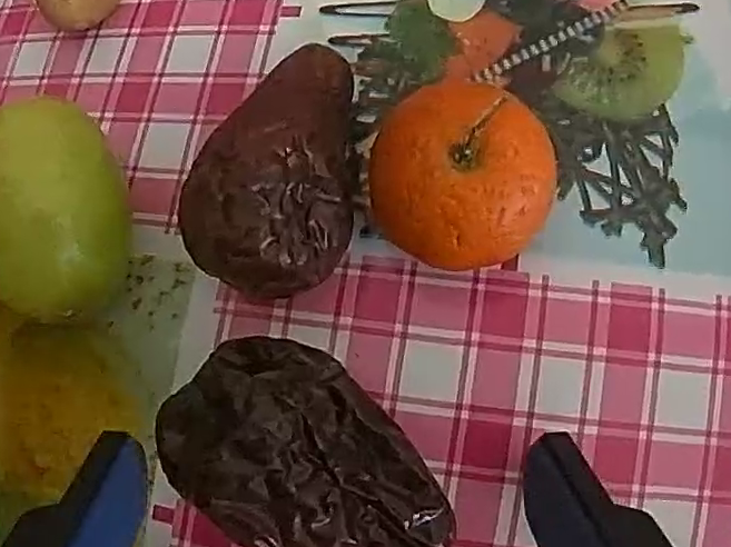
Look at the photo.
Toward the little orange at 458,158: must the wrinkled date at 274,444 shift left or right in the frame?
Answer:
Right.
is the little orange at 458,158 less than 7.3 centimetres across
Answer:
Yes.
